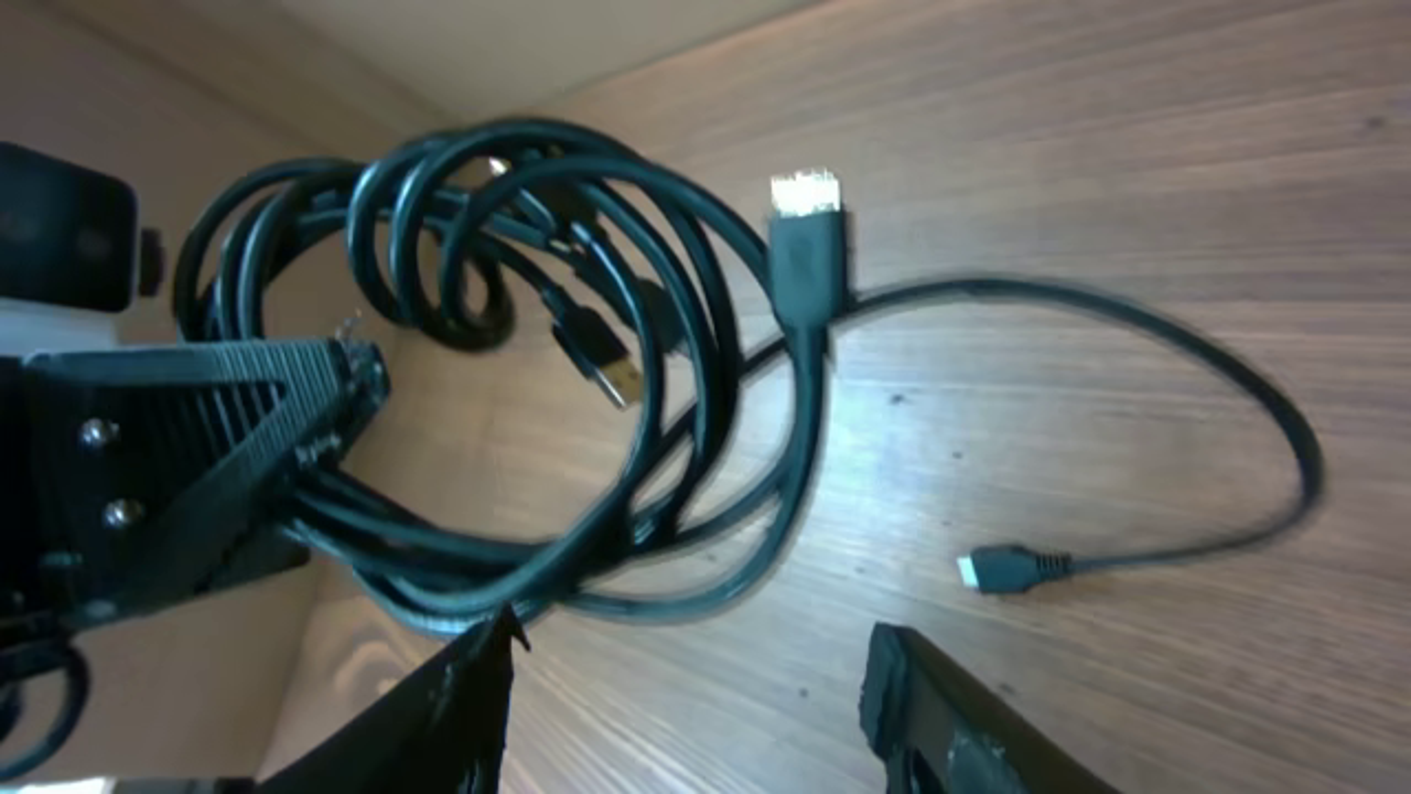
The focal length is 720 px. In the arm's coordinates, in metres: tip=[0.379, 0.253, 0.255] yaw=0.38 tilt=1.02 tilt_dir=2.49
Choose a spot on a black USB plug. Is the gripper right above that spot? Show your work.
Black USB plug: pixel (1002, 570)
Where the gripper would land: (1127, 678)
Gap right in the image: about -0.040 m
Gap up in the image: about 0.045 m
Image right, in the arm's axes = (cos(yaw), sin(yaw)) = (cos(0.38), sin(0.38)) = (0.929, 0.371)
Image up, in the arm's axes = (-sin(yaw), cos(yaw)) = (-0.371, 0.929)
Move = gap right * image right + gap up * image up = -0.040 * (0.929, 0.371) + 0.045 * (-0.371, 0.929) = (-0.054, 0.027) m
Target = tip + move = (0.379, 0.253) + (-0.054, 0.027) = (0.325, 0.280) m
Length of the move = sqrt((-0.054)^2 + 0.027^2) = 0.060 m
Lined up (within 0.02 m)? 0.060 >= 0.02, so no
